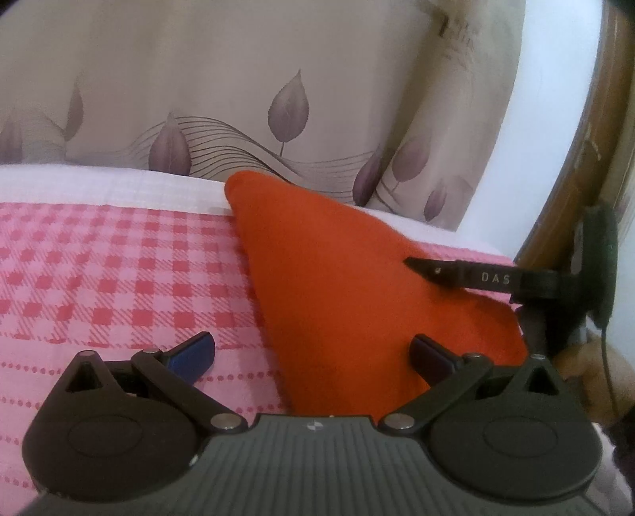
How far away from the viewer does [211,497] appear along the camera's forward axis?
3.7 cm

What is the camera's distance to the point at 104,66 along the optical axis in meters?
0.195

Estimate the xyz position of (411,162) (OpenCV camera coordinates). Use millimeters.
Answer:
(141, -148, 385)

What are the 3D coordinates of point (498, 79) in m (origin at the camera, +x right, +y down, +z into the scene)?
(0.322, -0.324, 0.359)

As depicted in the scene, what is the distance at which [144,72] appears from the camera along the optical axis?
0.222 meters

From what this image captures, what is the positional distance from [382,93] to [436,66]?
0.090 m

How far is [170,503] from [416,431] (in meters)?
0.054

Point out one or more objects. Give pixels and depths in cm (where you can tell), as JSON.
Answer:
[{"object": "white band", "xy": [119, 187]}, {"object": "orange cloth", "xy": [341, 286]}, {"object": "pink checked bedspread", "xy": [119, 278], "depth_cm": 16.3}]

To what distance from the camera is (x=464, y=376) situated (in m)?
0.078

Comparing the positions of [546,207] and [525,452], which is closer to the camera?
[525,452]

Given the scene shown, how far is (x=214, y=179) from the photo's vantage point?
0.338 m

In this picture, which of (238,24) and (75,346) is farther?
(238,24)

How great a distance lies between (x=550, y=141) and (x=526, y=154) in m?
0.133

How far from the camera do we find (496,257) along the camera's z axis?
1.706 ft

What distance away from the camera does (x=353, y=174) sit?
1.330 ft

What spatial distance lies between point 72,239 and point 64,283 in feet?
0.164

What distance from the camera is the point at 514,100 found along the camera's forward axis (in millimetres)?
415

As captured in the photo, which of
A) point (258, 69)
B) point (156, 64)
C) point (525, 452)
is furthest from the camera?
point (258, 69)
